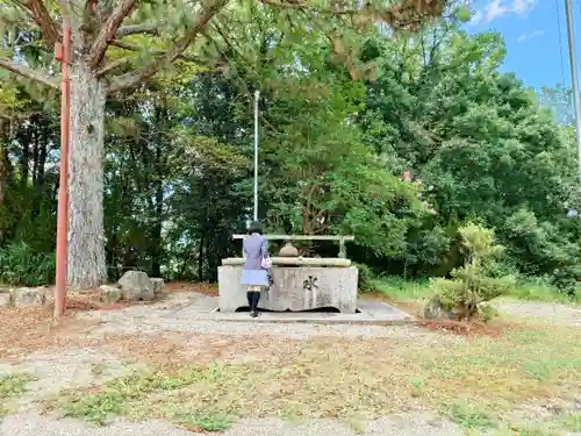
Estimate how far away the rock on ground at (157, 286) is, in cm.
925.4
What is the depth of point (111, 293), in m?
7.629
